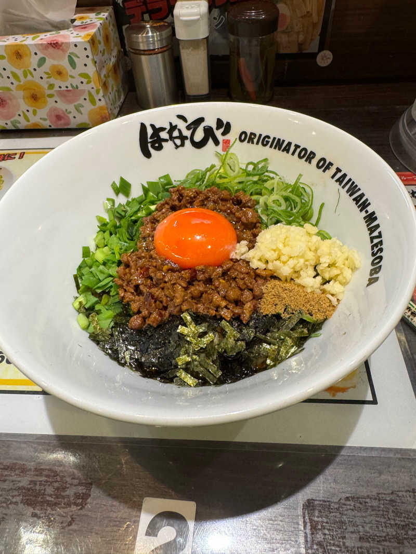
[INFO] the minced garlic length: 0.05 metres
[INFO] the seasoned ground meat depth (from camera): 0.21 metres
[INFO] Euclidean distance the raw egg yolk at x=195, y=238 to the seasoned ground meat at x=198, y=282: 0.02 metres
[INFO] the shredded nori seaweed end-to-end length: 0.10 metres
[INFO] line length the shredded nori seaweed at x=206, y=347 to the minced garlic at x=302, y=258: 0.06 metres
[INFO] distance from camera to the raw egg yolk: 0.21 metres
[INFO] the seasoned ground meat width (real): 0.08 metres
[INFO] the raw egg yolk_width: 0.04 metres
